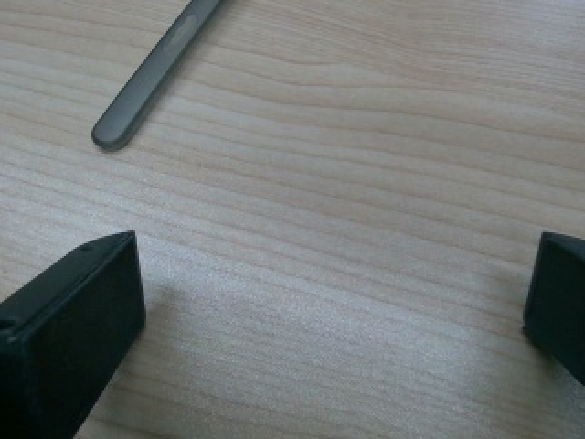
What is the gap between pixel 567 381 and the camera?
9.1 centimetres

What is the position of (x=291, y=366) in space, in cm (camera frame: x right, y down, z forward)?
(0.0, 3.5, 9.4)

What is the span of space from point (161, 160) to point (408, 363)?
0.291 feet

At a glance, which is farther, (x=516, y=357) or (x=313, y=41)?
(x=313, y=41)

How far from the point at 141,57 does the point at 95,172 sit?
0.159 feet

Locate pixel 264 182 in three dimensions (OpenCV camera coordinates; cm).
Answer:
(-0.8, -1.1, 11.6)

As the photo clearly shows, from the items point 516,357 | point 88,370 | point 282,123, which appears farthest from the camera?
point 282,123

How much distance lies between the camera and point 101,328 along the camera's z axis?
0.07m

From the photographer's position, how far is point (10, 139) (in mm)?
125

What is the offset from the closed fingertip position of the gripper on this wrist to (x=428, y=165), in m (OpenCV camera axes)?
(0.030, -0.022, 0.005)

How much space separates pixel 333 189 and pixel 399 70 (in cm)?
5.3

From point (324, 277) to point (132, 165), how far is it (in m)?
0.07

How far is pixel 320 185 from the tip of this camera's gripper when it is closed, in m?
0.02

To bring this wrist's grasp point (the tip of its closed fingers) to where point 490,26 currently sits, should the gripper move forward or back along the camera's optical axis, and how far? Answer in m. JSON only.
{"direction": "forward", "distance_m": 0.031}

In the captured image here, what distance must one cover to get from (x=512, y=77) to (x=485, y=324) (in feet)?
0.28

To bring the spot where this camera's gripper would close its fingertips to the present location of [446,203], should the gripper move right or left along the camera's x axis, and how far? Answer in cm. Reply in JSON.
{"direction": "right", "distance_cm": 3.3}

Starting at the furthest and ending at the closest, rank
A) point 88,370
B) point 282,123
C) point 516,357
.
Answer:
1. point 282,123
2. point 516,357
3. point 88,370

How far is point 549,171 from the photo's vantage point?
0.378 feet

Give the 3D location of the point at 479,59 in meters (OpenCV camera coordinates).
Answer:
(0.065, -0.055, 0.136)

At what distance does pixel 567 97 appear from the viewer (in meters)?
0.13

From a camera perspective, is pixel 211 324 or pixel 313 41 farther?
pixel 313 41

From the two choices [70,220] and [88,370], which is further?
[70,220]

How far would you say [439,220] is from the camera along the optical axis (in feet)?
0.36

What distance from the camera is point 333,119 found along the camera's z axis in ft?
0.41

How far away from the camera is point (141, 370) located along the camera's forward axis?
3.71 inches

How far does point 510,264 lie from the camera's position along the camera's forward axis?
103 mm
